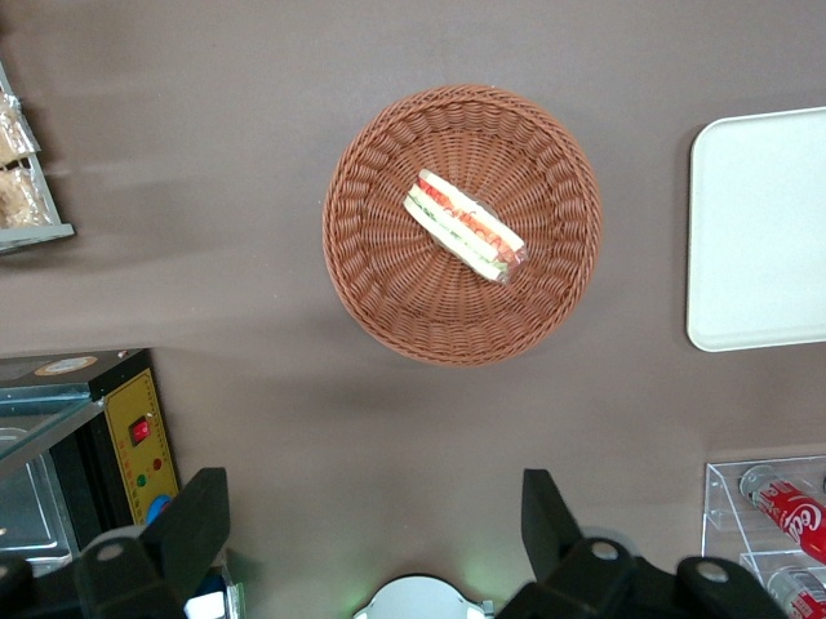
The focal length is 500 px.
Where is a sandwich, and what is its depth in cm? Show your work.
Pixel: (465, 226)
Edges: (445, 248), (480, 205)
Apparent size = sqrt((480 - 445)**2 + (248 - 205)**2) = 55 px
Real size ~ 5.3 cm
Depth = focal length * real size / apparent size = 500 * 5.3 / 55 = 48.2 cm
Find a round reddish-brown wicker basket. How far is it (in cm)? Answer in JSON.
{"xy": [376, 258], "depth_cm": 57.8}
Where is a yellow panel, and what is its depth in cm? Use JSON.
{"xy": [136, 440], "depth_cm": 58.0}
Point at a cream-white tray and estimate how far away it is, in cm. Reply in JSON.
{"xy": [762, 232], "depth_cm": 57.0}
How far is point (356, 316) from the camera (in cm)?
55.1
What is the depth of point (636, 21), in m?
0.52
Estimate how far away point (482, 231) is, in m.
0.47
